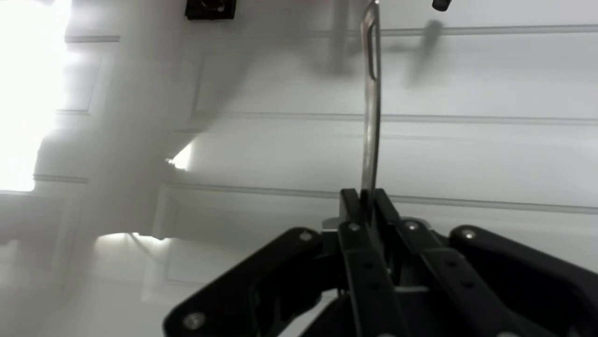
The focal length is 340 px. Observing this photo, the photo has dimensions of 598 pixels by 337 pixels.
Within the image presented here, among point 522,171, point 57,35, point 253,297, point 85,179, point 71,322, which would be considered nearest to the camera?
point 253,297

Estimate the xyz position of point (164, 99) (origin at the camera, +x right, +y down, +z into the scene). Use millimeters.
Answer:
(-273, -143, 685)

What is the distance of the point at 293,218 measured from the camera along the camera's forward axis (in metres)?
0.60

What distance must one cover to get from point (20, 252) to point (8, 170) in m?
0.18

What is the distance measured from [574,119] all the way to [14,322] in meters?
1.04

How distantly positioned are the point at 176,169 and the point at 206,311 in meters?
0.60

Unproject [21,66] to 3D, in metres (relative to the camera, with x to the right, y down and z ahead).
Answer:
(-0.622, -0.233, 0.764)

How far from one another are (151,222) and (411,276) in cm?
61.1

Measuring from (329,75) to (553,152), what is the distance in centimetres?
39.5

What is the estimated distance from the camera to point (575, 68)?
576mm

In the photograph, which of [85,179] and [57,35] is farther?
[57,35]

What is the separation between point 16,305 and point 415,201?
752mm

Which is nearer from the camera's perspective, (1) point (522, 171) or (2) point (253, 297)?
(2) point (253, 297)

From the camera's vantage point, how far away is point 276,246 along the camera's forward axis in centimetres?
11.5

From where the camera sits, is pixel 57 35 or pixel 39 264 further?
pixel 57 35

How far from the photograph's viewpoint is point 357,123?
61.3cm

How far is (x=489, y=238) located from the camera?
11.8 centimetres

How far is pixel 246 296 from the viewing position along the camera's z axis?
9.2cm

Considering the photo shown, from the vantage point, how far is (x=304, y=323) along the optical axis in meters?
0.12

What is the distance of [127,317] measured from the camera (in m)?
0.60

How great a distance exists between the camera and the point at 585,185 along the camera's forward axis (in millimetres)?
538

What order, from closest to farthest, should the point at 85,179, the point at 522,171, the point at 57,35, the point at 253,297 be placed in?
1. the point at 253,297
2. the point at 522,171
3. the point at 85,179
4. the point at 57,35

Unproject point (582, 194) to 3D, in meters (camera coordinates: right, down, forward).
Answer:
(0.439, 0.037, 0.537)
